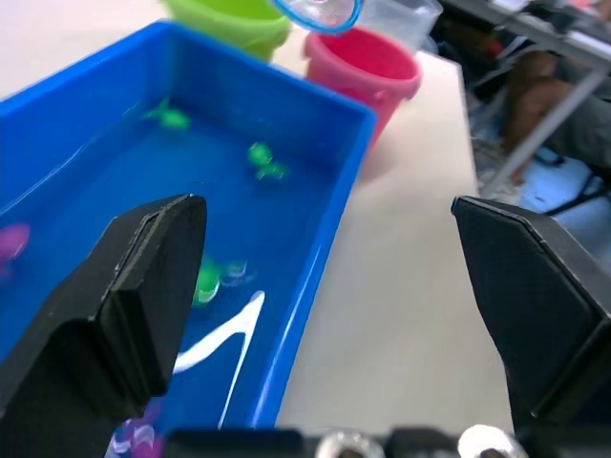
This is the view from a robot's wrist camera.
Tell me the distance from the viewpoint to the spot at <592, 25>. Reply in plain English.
The spot at <592, 25> appears at a camera distance of 1005 mm.

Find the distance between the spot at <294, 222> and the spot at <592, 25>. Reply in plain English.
A straight line from the spot at <294, 222> to the spot at <592, 25> would be 1199 mm long.

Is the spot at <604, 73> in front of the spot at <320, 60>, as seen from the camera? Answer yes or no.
No.

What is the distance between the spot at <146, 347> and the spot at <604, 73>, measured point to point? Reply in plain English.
The estimated distance from the spot at <604, 73> to the spot at <146, 347> is 1250 mm.

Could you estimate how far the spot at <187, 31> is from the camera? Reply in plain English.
The depth of the spot at <187, 31> is 283 mm.

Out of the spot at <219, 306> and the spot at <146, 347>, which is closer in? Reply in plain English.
Of the spot at <219, 306> and the spot at <146, 347>, the one in front from the camera's view is the spot at <146, 347>.

